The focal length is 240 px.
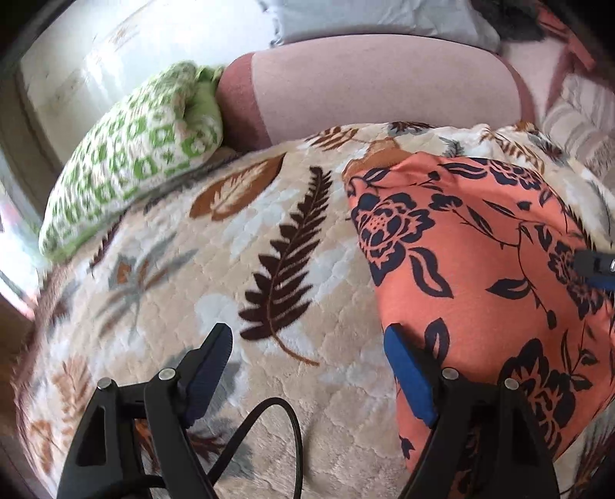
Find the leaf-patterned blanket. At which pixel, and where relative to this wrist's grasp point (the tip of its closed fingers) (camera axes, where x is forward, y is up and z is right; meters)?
[268, 238], offset (0.099, 0.060, -0.037)

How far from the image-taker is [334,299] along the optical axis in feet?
0.575

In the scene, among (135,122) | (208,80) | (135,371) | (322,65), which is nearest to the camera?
(135,371)

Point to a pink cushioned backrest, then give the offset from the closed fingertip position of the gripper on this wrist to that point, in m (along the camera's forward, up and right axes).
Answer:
(384, 91), offset (0.204, 0.356, 0.145)

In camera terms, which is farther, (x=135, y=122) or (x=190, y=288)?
(x=135, y=122)

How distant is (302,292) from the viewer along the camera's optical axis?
0.184m

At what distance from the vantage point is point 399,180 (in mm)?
168

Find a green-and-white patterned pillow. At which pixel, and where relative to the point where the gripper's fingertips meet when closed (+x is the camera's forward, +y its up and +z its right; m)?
(130, 164), offset (0.146, 0.196, -0.285)

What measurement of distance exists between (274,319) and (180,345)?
8.7cm

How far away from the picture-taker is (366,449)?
0.346ft

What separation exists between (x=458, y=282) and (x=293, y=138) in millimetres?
402

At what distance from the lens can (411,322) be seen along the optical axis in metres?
0.103

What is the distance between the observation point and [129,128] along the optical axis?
0.850 ft

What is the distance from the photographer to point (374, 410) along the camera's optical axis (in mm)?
121

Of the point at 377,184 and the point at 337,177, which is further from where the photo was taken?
the point at 337,177

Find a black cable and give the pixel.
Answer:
(297, 437)

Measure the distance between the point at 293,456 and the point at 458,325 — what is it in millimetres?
121

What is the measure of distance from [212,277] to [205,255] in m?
0.035

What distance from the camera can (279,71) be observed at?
0.331 metres

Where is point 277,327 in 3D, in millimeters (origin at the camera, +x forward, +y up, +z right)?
(169, -47, -22)

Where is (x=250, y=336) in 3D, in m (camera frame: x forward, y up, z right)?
(0.168, -0.054, -0.042)
